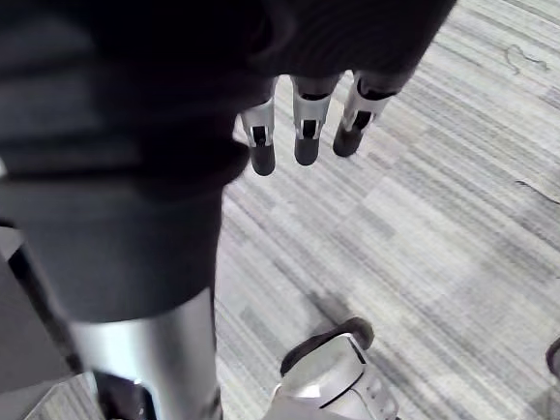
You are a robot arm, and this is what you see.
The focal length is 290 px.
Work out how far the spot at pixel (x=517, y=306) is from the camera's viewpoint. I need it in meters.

0.502 m

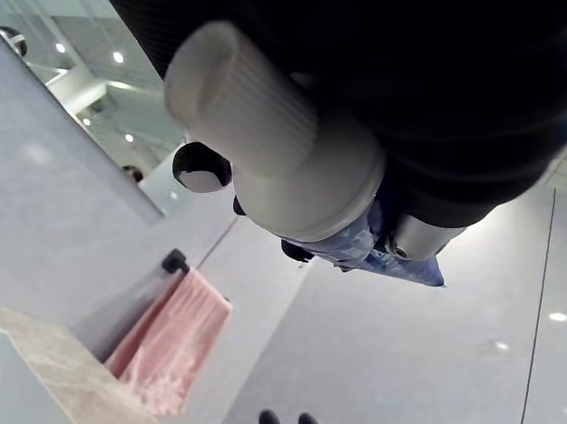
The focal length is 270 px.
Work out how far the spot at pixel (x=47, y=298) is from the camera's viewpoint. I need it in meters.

0.472 m

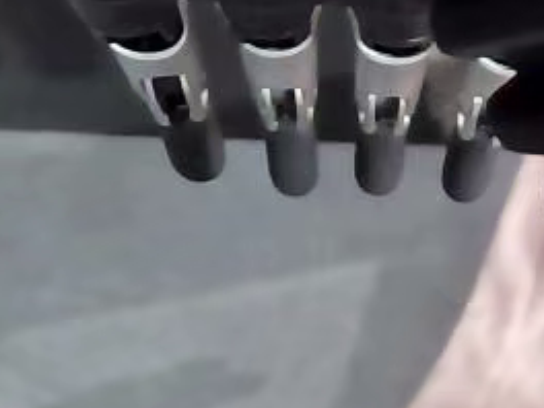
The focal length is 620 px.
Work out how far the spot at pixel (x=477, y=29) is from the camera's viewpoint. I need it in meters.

0.060 m

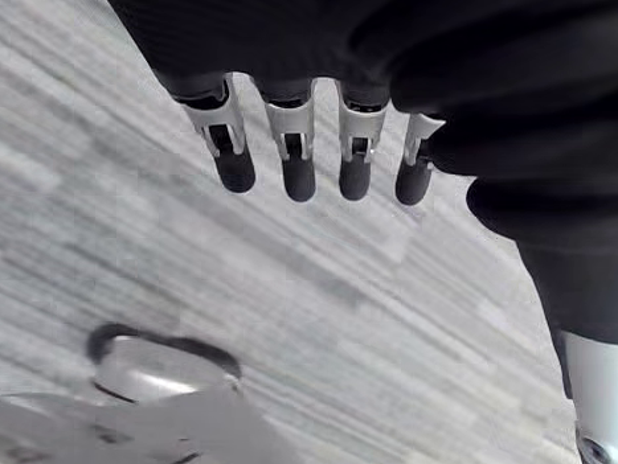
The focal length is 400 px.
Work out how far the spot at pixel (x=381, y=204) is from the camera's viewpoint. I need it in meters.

0.674 m

